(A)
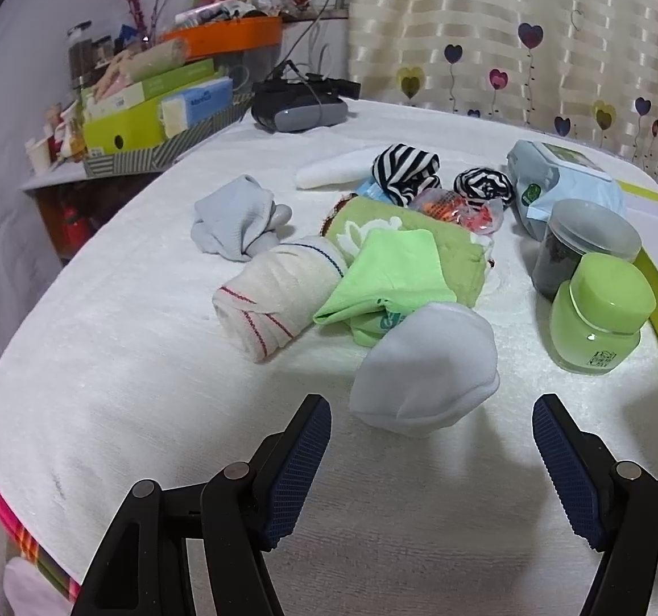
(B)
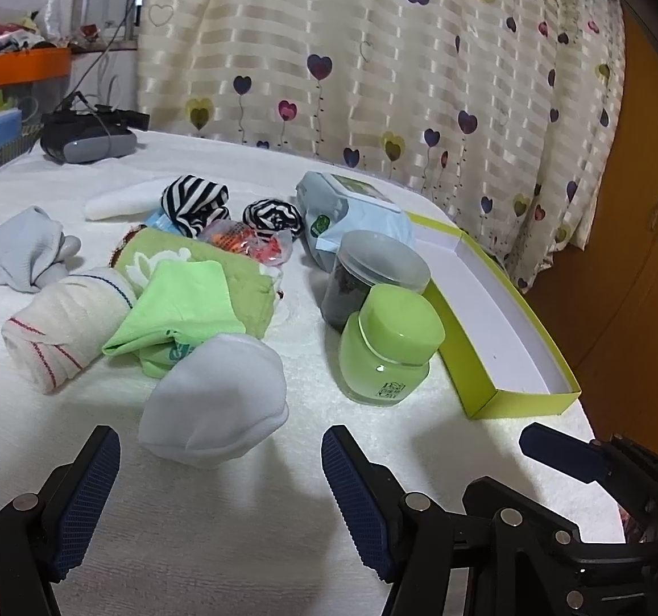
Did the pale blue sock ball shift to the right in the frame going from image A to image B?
No
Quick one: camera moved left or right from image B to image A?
Left
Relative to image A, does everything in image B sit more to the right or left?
Left
